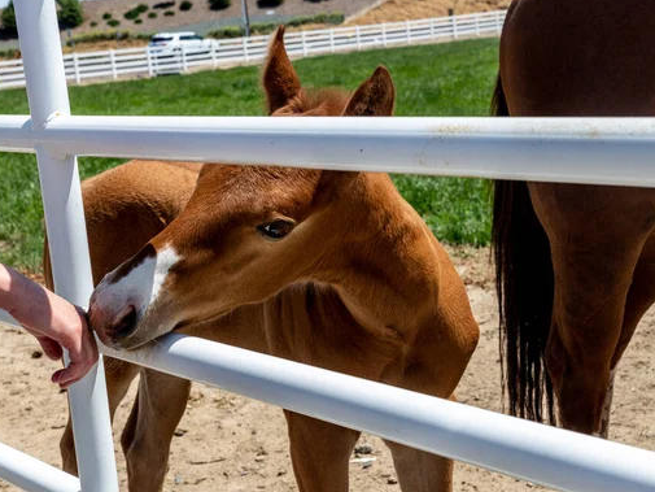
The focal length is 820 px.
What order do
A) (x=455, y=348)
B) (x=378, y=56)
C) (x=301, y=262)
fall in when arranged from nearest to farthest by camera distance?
(x=301, y=262)
(x=455, y=348)
(x=378, y=56)

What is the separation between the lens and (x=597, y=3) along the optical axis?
233 cm

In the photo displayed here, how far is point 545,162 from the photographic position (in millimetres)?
879

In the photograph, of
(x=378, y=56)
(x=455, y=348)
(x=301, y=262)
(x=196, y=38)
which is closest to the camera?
(x=301, y=262)

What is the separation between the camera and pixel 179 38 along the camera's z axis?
4070 cm

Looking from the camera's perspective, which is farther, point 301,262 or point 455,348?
point 455,348

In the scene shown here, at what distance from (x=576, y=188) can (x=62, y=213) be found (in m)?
1.41

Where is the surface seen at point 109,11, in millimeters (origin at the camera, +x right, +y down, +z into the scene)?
(-18729, -20180, 70090)

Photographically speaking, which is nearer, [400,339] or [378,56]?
[400,339]

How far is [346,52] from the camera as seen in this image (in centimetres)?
3340

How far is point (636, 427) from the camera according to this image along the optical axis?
10.9 feet

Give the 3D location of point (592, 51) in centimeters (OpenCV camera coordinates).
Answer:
(75, -55, 232)

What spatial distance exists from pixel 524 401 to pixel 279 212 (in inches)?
63.1

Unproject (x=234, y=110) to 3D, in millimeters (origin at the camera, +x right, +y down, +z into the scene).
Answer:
(-1614, -2332, 14096)

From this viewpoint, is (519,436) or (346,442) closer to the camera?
(519,436)

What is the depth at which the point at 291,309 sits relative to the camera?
7.99 feet

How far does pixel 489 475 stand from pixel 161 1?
75.4 m

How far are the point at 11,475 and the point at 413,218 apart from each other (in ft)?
4.05

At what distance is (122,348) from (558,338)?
1.50m

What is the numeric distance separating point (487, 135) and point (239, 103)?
49.2 feet

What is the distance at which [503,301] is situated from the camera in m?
3.06

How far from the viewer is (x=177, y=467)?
3595 mm

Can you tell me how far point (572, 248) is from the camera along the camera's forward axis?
7.70ft
